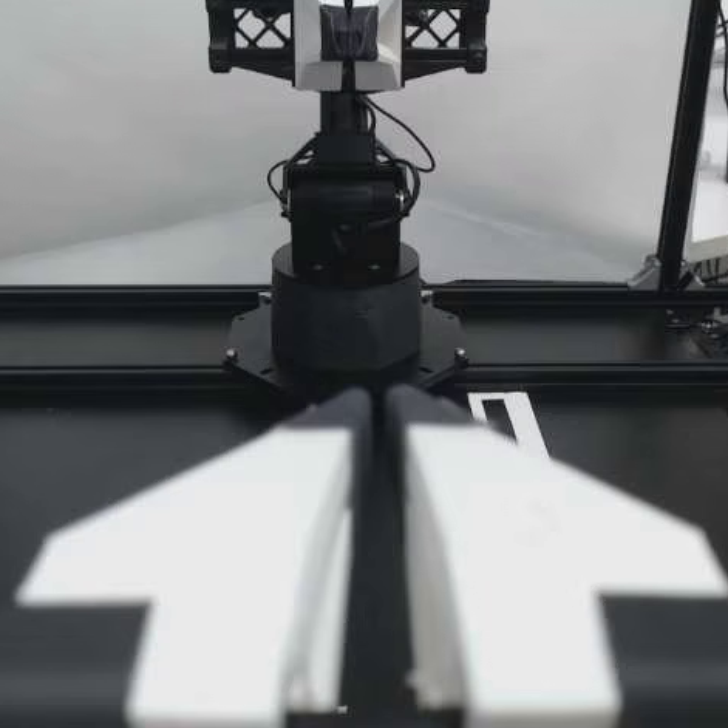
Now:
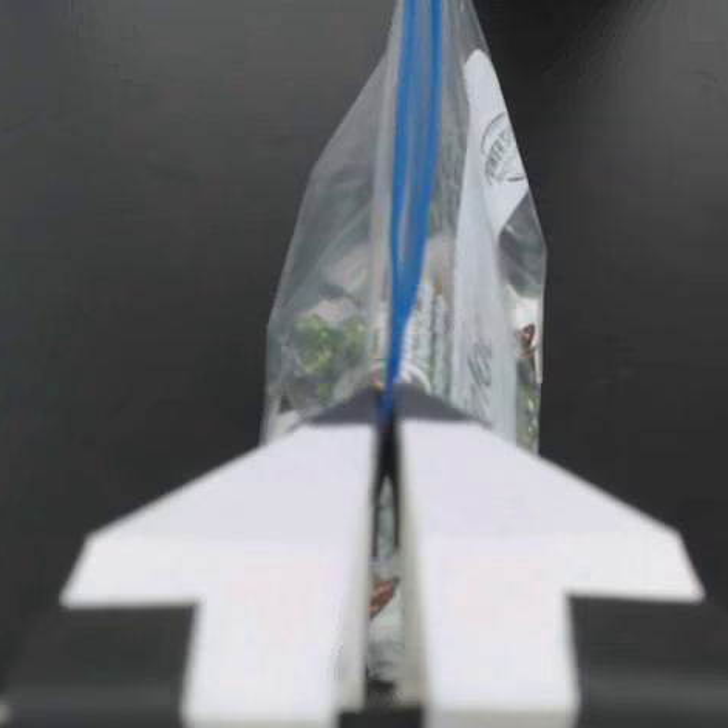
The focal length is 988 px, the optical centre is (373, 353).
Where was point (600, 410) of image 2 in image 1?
out of view
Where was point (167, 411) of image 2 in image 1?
out of view
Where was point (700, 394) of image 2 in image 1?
out of view
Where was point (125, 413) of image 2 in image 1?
out of view
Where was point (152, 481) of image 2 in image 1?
out of view
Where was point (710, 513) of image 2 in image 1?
out of view
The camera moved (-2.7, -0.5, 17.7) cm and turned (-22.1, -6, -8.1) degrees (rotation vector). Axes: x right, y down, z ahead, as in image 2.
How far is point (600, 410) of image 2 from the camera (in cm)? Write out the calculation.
Match in image 1: out of view, so can't triangulate
Estimated depth ≈ 31.0 cm
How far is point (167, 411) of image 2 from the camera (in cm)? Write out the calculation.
Match in image 1: out of view, so can't triangulate
Estimated depth ≈ 30.3 cm
